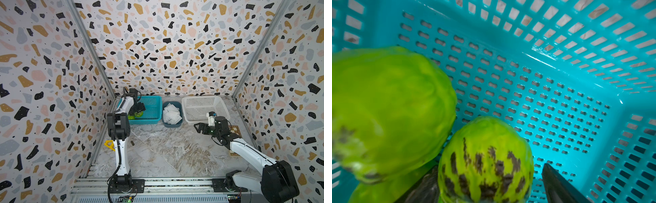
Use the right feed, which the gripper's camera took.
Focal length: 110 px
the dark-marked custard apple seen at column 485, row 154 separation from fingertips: 4.1 centimeters
